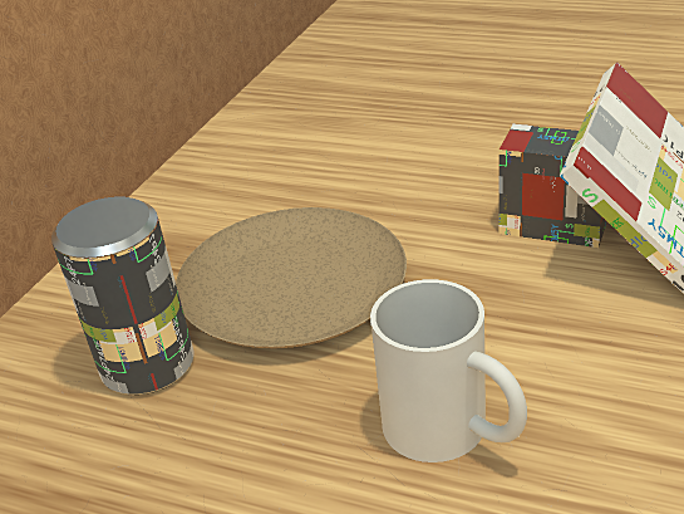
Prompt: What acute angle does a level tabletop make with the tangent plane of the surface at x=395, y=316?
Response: 90 deg

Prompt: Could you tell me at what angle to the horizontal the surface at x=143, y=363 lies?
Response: 90 deg

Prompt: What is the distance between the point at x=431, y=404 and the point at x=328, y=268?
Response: 220 millimetres

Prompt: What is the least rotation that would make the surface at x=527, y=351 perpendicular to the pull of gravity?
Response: 0 deg

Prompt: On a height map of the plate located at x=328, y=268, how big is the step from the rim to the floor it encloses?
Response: 16 millimetres

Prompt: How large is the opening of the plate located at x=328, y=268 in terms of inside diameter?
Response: 173 millimetres

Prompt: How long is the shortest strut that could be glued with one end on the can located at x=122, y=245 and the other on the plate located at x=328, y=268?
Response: 5 millimetres

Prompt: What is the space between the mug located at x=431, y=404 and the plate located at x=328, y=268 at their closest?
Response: 59 millimetres

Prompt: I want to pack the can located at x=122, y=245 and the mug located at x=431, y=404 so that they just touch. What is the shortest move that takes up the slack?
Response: 144 millimetres

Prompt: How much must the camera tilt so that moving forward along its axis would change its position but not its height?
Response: 35 deg

